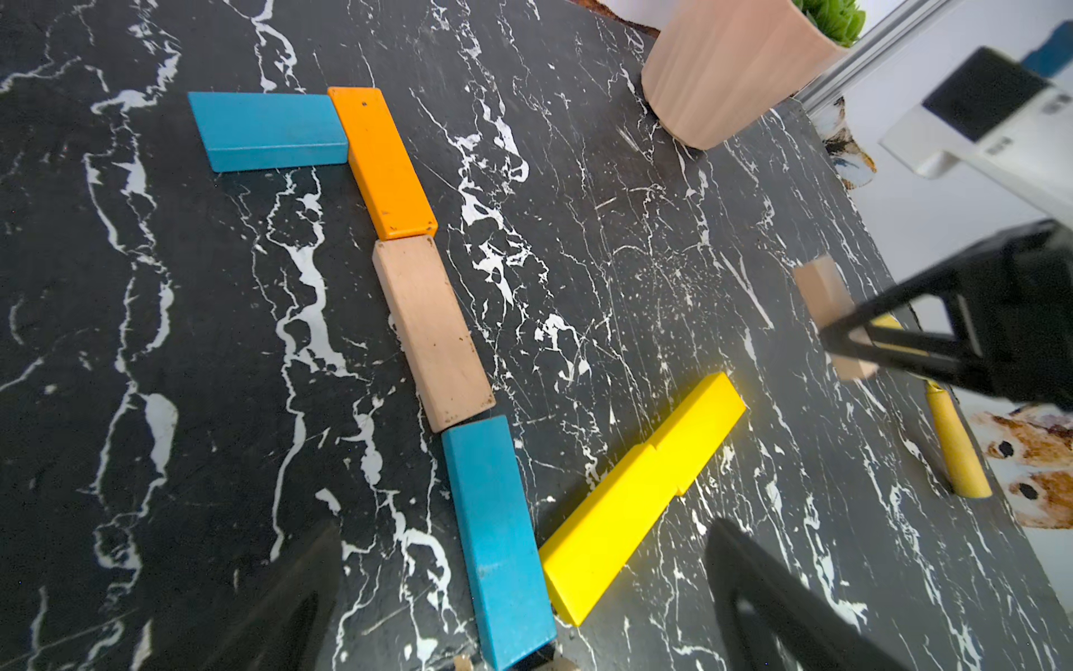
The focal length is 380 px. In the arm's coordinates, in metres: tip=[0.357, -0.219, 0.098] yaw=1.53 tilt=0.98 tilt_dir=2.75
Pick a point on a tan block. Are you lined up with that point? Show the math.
Tan block: pixel (456, 395)
Where the gripper would land if lowered straight down: (434, 527)
Gap right in the image ≈ 0.000 m
Gap up in the image ≈ 0.052 m
Image right, in the arm's axes = (cos(yaw), sin(yaw)) = (cos(1.53), sin(1.53)) = (0.041, 0.999)
Image up, in the arm's axes = (-sin(yaw), cos(yaw)) = (-0.999, 0.041)
Move = gap right × image right + gap up × image up = 0.000 × (0.041, 0.999) + 0.052 × (-0.999, 0.041) = (-0.052, 0.002) m
Goal = tip + move = (0.357, -0.219) + (-0.052, 0.002) = (0.305, -0.217) m
Distance to move = √((-0.052)² + 0.002²) = 0.052 m
Lined up (within 0.02 m)? 0.052 ≥ 0.02, so no
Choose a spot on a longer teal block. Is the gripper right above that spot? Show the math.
Longer teal block: pixel (512, 606)
Where the gripper would land if lowered straight down: (434, 527)
Gap right in the image ≈ 0.030 m
Gap up in the image ≈ -0.028 m
Image right, in the arm's axes = (cos(yaw), sin(yaw)) = (cos(1.53), sin(1.53)) = (0.041, 0.999)
Image up, in the arm's axes = (-sin(yaw), cos(yaw)) = (-0.999, 0.041)
Move = gap right × image right + gap up × image up = 0.030 × (0.041, 0.999) + (-0.028) × (-0.999, 0.041) = (0.029, 0.029) m
Goal = tip + move = (0.357, -0.219) + (0.029, 0.029) = (0.386, -0.190) m
Distance to move = √(0.029² + 0.029²) = 0.041 m
Lined up (within 0.02 m)? 0.041 ≥ 0.02, so no
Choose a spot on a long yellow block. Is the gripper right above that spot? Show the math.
Long yellow block: pixel (590, 546)
Where the gripper would land if lowered straight down: (434, 527)
Gap right in the image ≈ 0.070 m
Gap up in the image ≈ -0.008 m
Image right, in the arm's axes = (cos(yaw), sin(yaw)) = (cos(1.53), sin(1.53)) = (0.041, 0.999)
Image up, in the arm's axes = (-sin(yaw), cos(yaw)) = (-0.999, 0.041)
Move = gap right × image right + gap up × image up = 0.070 × (0.041, 0.999) + (-0.008) × (-0.999, 0.041) = (0.011, 0.070) m
Goal = tip + move = (0.357, -0.219) + (0.011, 0.070) = (0.368, -0.149) m
Distance to move = √(0.011² + 0.070²) = 0.071 m
Lined up (within 0.02 m)? 0.071 ≥ 0.02, so no
